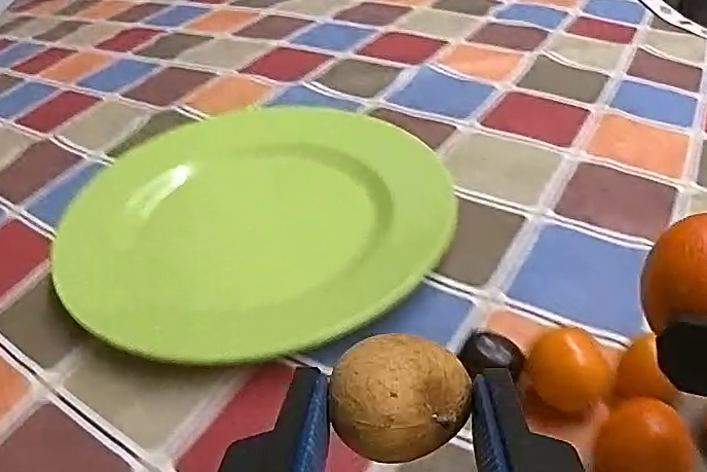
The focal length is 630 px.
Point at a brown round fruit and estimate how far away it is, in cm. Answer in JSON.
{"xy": [398, 397], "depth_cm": 11.3}
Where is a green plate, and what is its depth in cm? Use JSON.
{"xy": [255, 234], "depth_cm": 33.5}
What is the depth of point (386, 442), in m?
0.113
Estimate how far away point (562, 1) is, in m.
0.677
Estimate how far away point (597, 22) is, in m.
0.619
